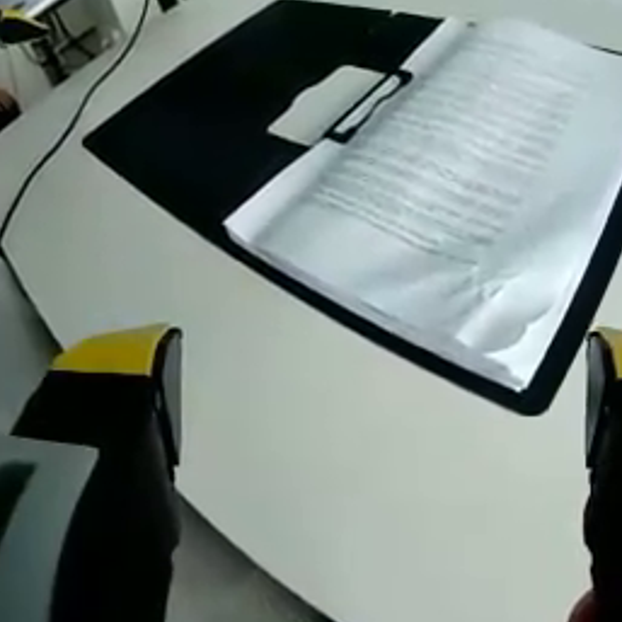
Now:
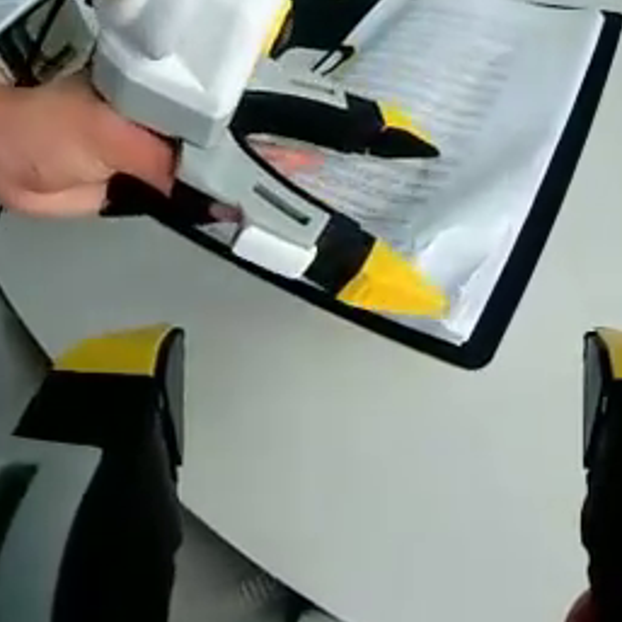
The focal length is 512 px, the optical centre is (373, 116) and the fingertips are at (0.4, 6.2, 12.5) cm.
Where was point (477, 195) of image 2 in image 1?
[541, 240]
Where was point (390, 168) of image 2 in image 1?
[451, 200]
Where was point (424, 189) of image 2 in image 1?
[487, 228]
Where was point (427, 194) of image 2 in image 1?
[490, 235]
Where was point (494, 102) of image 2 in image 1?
[556, 143]
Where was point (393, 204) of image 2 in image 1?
[454, 239]
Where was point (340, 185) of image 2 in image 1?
[397, 213]
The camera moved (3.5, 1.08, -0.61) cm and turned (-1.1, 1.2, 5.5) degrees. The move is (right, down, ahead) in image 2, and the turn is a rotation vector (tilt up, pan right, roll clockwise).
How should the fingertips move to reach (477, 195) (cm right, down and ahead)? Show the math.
Same point in image 1: (541, 240)
Lens distortion: too large to triangulate
Depth by eye ≈ 27.6 cm
Right of the camera = (x - centre x) · depth / focal length = (477 - 373) · 27.6 / 512 = 5.6 cm
Down from the camera = (y - centre y) · depth / focal length = (195 - 116) · 27.6 / 512 = 4.3 cm
Offset = (right, down, depth) - fingertips = (5.6, 4.3, 27.6) - (0.4, 6.2, 12.5) = (5.2, -1.9, 15.1) cm
Between the fingers? no
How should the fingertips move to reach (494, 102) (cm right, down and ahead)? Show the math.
Same point in image 1: (556, 143)
Lens distortion: too large to triangulate
Depth by eye ≈ 33.9 cm
Right of the camera ≈ 8.2 cm
Down from the camera ≈ -1.0 cm
Offset = (right, down, depth) - fingertips = (8.2, -1.0, 33.9) - (0.4, 6.2, 12.5) = (7.8, -7.2, 21.4) cm
Between the fingers? no
